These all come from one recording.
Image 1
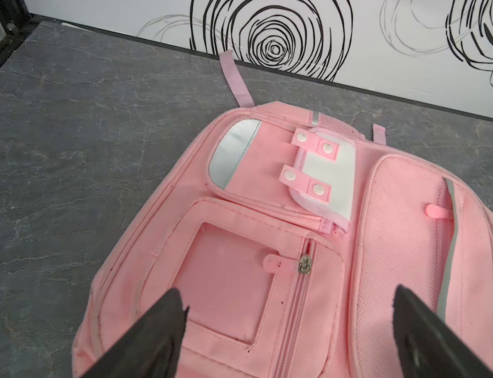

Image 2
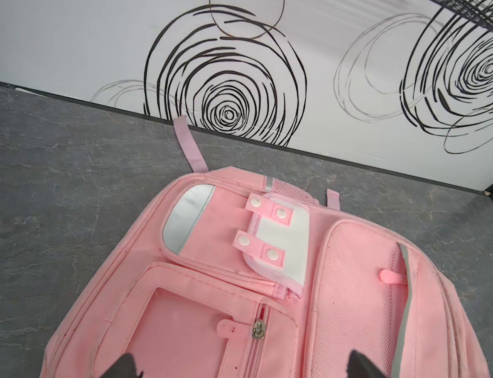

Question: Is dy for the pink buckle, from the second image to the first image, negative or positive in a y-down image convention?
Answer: negative

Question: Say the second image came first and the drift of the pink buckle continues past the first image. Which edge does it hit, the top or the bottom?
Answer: the top

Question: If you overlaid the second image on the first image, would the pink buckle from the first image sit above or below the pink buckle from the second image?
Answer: above

